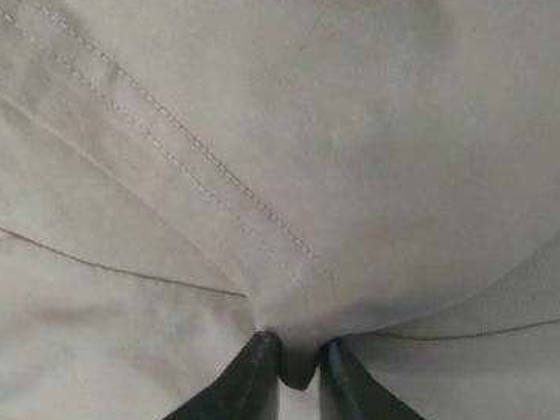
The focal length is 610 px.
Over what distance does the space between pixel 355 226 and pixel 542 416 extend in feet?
0.23

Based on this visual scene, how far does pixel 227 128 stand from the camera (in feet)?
0.47

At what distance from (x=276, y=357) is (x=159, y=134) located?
5.9 centimetres

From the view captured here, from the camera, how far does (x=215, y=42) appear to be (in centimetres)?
14.0

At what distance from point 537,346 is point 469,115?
58 mm

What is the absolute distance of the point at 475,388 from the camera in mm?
150

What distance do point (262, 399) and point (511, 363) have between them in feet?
0.24

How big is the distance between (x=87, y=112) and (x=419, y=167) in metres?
0.08

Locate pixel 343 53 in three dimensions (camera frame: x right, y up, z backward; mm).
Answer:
(13, 33, -133)

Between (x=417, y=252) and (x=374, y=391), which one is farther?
(x=417, y=252)

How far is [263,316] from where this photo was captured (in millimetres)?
152

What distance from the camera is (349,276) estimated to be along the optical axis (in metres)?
0.14

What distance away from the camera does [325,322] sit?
14.8cm

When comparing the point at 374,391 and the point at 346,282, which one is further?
the point at 346,282

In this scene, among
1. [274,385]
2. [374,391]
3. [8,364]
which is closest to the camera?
[374,391]

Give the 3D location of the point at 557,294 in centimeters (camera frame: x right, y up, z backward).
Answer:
(6.4, -1.9, -13.7)

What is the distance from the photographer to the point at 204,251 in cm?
15.4

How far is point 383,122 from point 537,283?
0.05 meters

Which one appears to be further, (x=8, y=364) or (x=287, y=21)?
(x=8, y=364)

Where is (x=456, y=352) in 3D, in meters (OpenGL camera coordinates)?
(0.044, -0.035, -0.148)

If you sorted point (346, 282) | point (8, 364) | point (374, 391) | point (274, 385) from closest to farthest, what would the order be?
1. point (374, 391)
2. point (274, 385)
3. point (346, 282)
4. point (8, 364)

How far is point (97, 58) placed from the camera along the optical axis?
0.15 metres

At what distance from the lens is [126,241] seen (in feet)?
0.54
